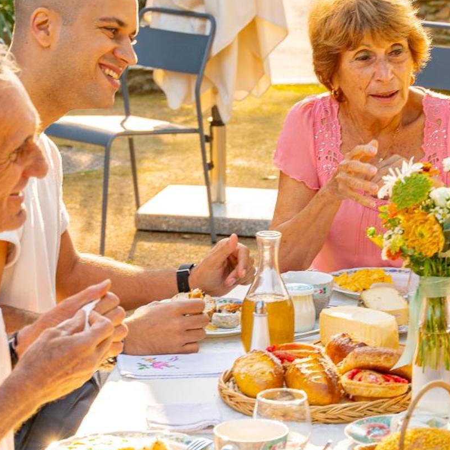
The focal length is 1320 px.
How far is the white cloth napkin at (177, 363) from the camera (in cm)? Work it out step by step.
Opposite edges: (116, 368), (238, 356)
Physical size ≈ 21.1 cm
Size in pixels = √((238 - 116)² + (368 - 356)²) = 123 px
Distance = focal length · physical size / size in pixels = 1320 · 21.1 / 123 = 226.4 cm
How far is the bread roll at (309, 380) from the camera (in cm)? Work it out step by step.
Opposite edges: (284, 380), (339, 380)
Physical size ≈ 8.3 cm
Size in pixels = 339 - 284 = 55 px
Distance = focal length · physical size / size in pixels = 1320 · 8.3 / 55 = 199.2 cm
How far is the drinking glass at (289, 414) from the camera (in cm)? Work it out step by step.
Opposite edges: (285, 387), (285, 448)
Physical size ≈ 8.6 cm
Size in pixels = 448 - 387 = 61 px
Distance = focal length · physical size / size in pixels = 1320 · 8.6 / 61 = 186.1 cm
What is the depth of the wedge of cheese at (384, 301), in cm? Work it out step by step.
Opposite edges: (361, 293), (408, 319)
Physical size ≈ 9.6 cm
Size in pixels = √((408 - 361)² + (319 - 293)²) = 54 px
Distance = focal length · physical size / size in pixels = 1320 · 9.6 / 54 = 234.7 cm
